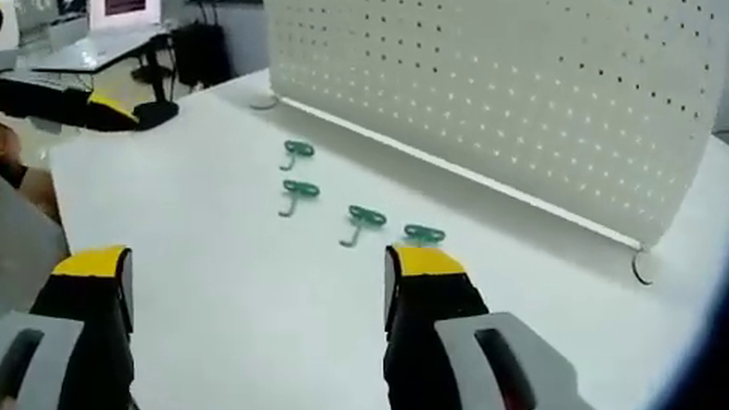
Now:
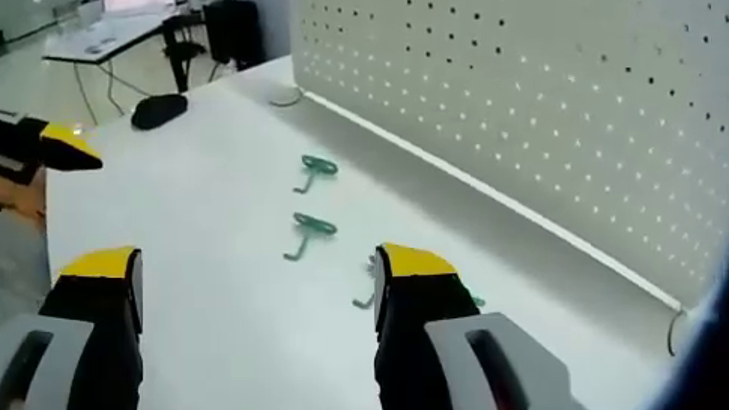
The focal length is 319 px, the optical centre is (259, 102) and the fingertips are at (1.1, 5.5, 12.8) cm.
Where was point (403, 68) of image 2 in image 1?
[379, 73]
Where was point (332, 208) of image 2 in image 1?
[314, 179]
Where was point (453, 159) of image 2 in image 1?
[427, 148]
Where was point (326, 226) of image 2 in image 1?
[311, 188]
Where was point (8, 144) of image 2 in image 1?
[52, 109]
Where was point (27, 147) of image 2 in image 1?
[70, 113]
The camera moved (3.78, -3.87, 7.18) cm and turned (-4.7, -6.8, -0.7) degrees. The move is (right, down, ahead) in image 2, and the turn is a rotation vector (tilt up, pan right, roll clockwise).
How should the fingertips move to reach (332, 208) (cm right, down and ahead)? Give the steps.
In image 1: (314, 179)
Lens distortion: small
Without the rotation = (314, 179) rotated by (4.7, 6.8, 0.7) degrees = (352, 154)
Shift in y = 154 − 208 = -54 px
Pixels from centre = 154 − 102 = 52 px
Depth = (focal length × move down − pixels from centre × move ahead) ÷ shift = (319 × (-3.87) − 52 × 7.18) ÷ (-54) = (-1234.53 − 373.36) ÷ (-54) = -1607.89 ÷ (-54) = 29.8 cm
Right of the camera ≈ 7.3 cm
Down from the camera ≈ 10.5 cm
From the fingertips = (right, down, depth) − fingertips = (7.3, 10.5, 29.8) − (1.1, 5.5, 12.8) = (6.2, 5.0, 17.0) cm
Between the fingers? no
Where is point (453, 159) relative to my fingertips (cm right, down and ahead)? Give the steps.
In image 1: (427, 148)
Lens distortion: too large to triangulate
Depth by eye ≈ 30.1 cm
Right of the camera ≈ 21.4 cm
Down from the camera ≈ 6.3 cm
From the fingertips = (right, down, depth) − fingertips = (21.4, 6.3, 30.1) − (1.1, 5.5, 12.8) = (20.3, 0.8, 17.3) cm
Between the fingers? no
